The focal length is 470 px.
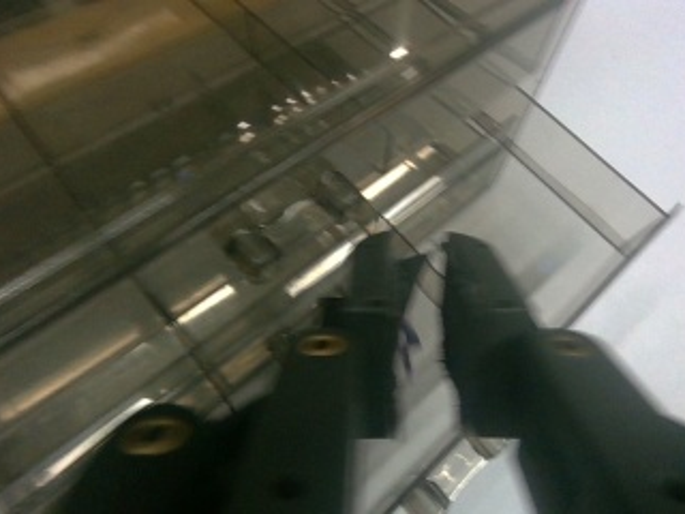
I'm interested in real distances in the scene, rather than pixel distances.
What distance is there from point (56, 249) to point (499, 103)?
181 mm

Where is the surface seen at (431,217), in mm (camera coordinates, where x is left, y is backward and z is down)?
(-38, -193, -17)

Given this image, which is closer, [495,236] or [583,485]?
[583,485]

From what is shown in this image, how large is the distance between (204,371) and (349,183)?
0.260 feet

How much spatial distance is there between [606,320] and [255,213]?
0.16 metres

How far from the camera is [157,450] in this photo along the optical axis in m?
0.06

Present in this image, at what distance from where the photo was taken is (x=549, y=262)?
0.21 metres

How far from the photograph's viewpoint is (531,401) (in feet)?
0.22

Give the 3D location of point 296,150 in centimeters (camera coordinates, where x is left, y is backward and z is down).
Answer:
(1.0, -10.5, -2.4)

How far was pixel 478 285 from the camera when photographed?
0.09 meters

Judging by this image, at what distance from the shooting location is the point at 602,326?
0.19 meters

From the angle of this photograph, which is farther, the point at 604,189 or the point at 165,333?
the point at 604,189

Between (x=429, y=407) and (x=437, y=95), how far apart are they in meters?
0.11

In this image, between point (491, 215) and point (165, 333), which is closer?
point (165, 333)

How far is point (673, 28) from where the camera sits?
0.933 ft

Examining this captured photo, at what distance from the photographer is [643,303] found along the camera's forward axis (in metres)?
0.20

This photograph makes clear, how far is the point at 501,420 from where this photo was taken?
77mm

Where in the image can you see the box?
(138, 161)
